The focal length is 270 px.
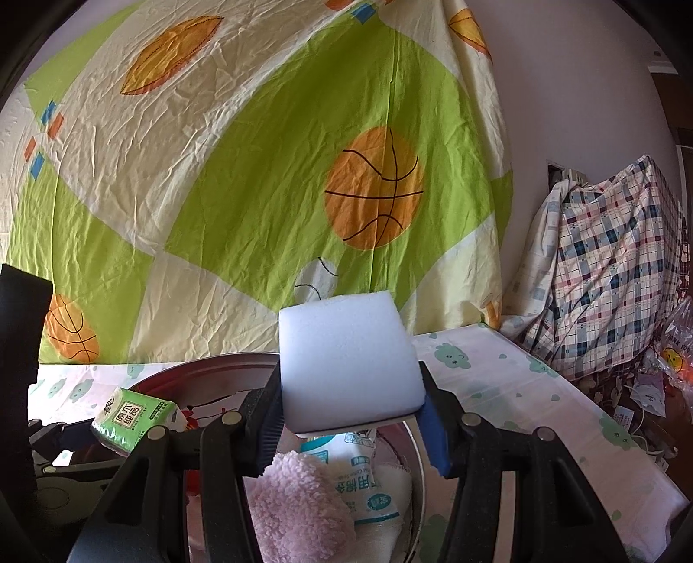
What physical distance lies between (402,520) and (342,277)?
29.5cm

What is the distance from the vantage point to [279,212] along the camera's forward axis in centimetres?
31.8

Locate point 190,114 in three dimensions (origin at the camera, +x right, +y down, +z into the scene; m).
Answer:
(-0.195, -0.225, 0.225)

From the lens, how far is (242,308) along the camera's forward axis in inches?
13.81

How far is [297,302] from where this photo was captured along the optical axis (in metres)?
0.356

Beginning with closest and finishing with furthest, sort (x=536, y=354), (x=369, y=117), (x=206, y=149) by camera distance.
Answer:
(x=206, y=149), (x=369, y=117), (x=536, y=354)

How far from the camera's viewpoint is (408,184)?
32.7 centimetres

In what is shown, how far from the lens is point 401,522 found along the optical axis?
0.338 feet

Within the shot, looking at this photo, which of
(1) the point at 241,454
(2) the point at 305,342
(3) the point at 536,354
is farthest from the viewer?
(3) the point at 536,354

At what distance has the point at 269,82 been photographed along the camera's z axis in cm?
23.3

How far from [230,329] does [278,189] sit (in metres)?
0.207

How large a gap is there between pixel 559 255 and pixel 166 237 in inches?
24.45

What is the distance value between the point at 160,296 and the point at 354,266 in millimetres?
282

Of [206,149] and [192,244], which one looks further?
[192,244]

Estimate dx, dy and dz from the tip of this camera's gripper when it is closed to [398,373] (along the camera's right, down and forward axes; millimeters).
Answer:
(17, -9, -36)

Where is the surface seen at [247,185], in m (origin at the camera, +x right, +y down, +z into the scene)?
(-0.126, -0.140, 0.293)

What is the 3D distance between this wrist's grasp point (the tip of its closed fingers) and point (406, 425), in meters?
0.064

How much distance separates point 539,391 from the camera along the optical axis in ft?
0.790

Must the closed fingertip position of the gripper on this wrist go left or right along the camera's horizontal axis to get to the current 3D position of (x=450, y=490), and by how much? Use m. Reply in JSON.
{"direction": "right", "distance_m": 0.078}

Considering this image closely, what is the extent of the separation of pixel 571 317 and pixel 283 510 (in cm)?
52.0

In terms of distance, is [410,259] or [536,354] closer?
[410,259]

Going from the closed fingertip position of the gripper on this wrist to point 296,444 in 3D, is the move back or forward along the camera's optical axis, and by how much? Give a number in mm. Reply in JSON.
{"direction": "forward", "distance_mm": 39}

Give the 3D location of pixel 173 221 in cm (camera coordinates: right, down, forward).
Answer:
(-22.1, -9.6, 27.1)

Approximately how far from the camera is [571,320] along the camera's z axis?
0.362 metres

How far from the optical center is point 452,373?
1.004 ft

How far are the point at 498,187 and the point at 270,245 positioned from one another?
0.339 m

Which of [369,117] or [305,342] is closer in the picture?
[305,342]
